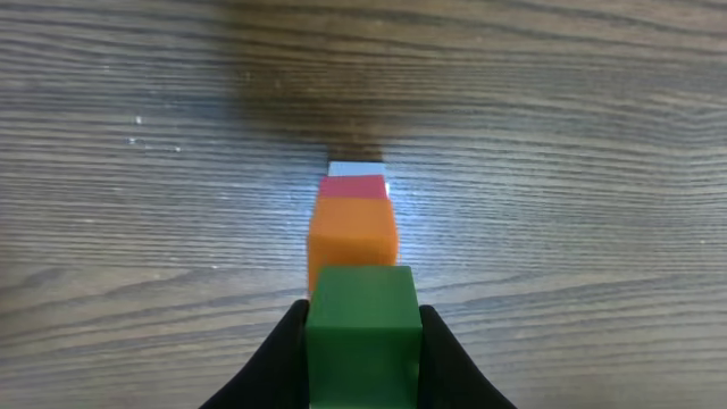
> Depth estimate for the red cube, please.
~137 millimetres
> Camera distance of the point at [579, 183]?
~181 millimetres
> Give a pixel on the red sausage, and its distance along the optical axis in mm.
not in the image
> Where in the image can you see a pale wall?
not in the image
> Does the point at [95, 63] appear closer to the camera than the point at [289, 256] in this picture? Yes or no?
yes
